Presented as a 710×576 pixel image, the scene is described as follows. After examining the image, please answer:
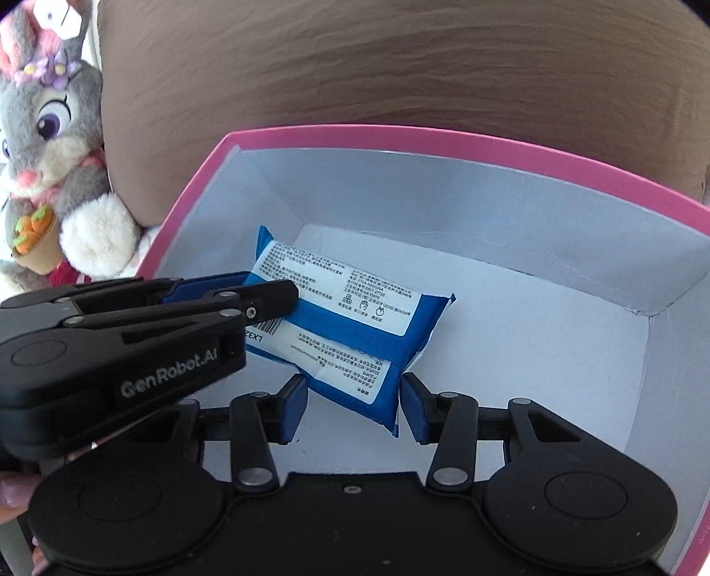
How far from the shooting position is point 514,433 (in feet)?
0.24

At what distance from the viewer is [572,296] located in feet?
0.57

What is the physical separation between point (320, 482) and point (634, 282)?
0.600 ft

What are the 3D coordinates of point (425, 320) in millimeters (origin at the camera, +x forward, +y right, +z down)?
(145, 33, 6)

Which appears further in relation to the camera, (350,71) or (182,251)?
(182,251)

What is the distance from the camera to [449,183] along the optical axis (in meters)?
0.14

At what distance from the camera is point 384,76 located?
140 mm

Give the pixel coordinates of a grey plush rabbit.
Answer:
[49, 133]

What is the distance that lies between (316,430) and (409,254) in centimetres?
13.4

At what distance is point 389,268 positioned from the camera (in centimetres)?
22.7

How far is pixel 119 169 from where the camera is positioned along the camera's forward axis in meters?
0.30

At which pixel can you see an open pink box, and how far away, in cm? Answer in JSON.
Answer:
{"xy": [400, 138], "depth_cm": 13.3}

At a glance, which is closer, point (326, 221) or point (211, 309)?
point (211, 309)

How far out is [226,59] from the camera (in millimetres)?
164

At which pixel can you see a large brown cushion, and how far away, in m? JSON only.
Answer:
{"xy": [400, 67], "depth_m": 0.132}

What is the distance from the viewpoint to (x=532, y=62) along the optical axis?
100mm

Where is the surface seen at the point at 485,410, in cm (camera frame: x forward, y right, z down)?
(9.0, 4.0, 3.1)

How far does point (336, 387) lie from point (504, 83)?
0.16 meters

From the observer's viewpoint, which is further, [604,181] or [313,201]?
[313,201]
